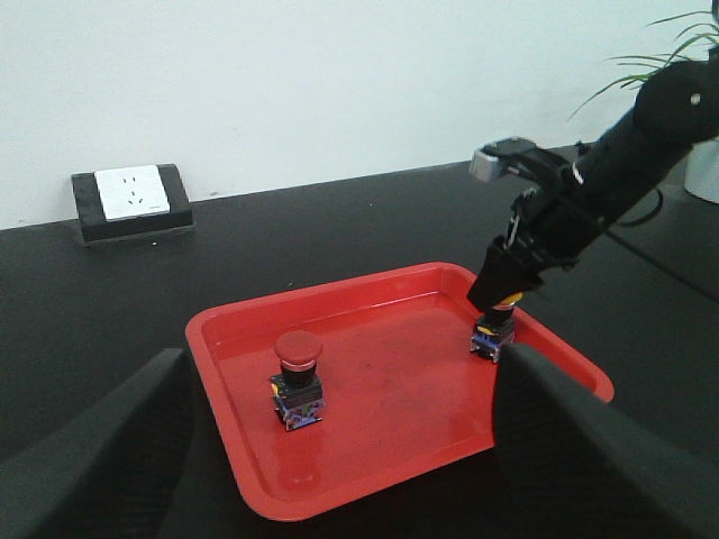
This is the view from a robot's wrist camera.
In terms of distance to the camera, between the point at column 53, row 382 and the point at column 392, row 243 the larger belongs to the point at column 392, row 243.
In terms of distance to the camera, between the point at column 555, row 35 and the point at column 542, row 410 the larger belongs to the point at column 555, row 35.
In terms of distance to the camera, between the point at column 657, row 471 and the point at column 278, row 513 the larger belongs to the point at column 278, row 513.
